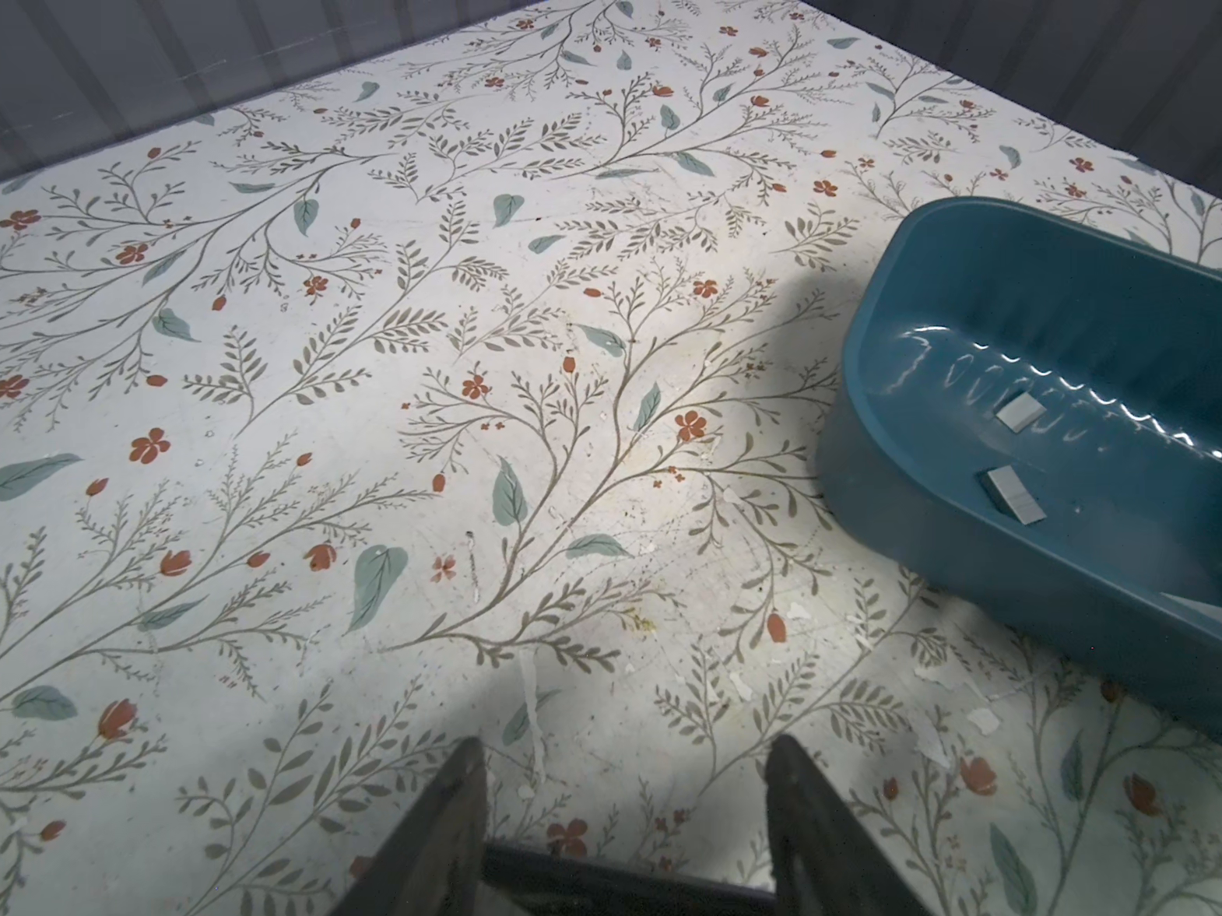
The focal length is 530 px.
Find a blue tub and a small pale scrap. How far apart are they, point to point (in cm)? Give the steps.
Blue tub: at (1192, 458), depth ≈ 25.0 cm
Small pale scrap: at (1010, 494), depth ≈ 23.0 cm
Offset across the image ≈ 10.3 cm
Depth offset = 25.0 - 23.0 = 2.0 cm
Distance = sqrt(offset across the image^2 + depth offset^2) = sqrt(10.3^2 + 2.0^2) = 10.5 cm
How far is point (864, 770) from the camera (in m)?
0.18
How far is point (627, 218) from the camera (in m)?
0.33
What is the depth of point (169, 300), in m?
0.28
